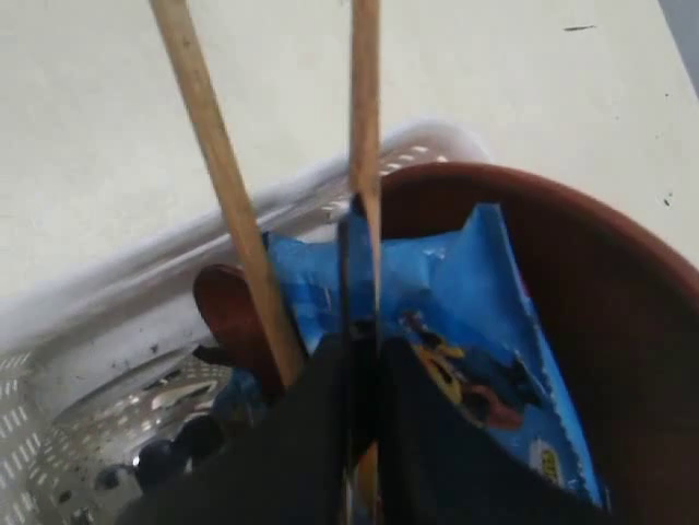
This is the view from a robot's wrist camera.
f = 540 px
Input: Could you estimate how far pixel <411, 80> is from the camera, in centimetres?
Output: Roughly 22.8 cm.
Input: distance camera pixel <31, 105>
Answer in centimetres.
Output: Its depth is about 17.6 cm.
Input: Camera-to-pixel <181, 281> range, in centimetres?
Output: 18.9 cm or so.
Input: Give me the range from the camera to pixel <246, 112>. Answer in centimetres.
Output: Estimated at 20.1 cm.
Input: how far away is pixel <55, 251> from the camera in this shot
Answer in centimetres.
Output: The camera is 17.6 cm from pixel <55, 251>.
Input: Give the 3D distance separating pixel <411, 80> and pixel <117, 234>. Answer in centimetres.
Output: 13.1 cm or so.
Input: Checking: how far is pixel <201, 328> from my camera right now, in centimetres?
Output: The camera is 19.2 cm from pixel <201, 328>.
